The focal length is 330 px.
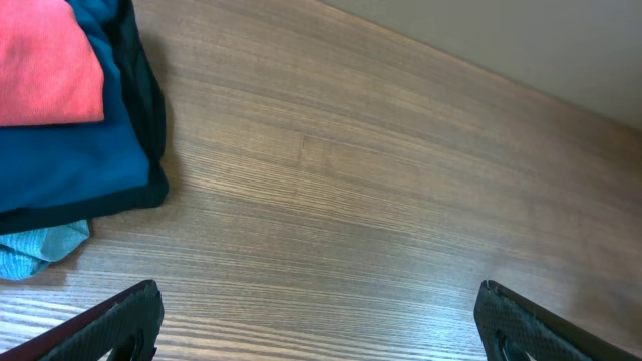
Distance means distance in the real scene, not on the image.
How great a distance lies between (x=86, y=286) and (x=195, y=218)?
0.098 metres

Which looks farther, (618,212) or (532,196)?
(618,212)

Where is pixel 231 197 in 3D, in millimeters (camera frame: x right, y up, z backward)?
(-92, -16, -333)

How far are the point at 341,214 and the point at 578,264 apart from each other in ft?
1.267

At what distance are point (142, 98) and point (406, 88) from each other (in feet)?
1.237

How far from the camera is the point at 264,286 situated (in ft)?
1.006

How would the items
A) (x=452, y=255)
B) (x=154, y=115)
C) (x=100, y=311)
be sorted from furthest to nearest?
(x=452, y=255) > (x=154, y=115) > (x=100, y=311)

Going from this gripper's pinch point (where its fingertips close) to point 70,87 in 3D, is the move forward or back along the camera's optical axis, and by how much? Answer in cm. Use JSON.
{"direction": "forward", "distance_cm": 9.2}

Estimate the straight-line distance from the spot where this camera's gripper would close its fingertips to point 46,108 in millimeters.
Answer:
195

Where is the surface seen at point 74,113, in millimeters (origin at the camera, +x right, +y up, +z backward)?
(-150, 41, -195)

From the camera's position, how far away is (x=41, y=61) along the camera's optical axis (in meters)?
0.177

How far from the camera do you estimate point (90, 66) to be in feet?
0.630

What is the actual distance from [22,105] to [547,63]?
2.490 feet

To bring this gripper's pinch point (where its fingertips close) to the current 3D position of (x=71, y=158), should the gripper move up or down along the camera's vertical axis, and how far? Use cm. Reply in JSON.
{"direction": "up", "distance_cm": 4.8}

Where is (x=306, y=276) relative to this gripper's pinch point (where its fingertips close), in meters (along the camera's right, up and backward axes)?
(-0.014, -0.061, -0.230)

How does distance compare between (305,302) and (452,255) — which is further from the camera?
(452,255)

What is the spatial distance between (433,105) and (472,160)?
4.19 inches

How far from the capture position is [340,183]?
1.278 ft

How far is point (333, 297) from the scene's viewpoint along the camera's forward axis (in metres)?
0.326

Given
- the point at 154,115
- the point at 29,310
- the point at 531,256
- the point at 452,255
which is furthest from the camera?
the point at 531,256

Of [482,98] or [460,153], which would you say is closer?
[460,153]

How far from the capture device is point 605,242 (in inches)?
20.85

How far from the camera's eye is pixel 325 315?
1.035ft

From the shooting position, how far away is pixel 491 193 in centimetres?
47.8

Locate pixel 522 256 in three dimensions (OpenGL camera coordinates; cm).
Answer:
(27.7, -10.3, -44.6)

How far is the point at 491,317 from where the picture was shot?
8.7cm

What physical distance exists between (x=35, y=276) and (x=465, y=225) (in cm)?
45.3
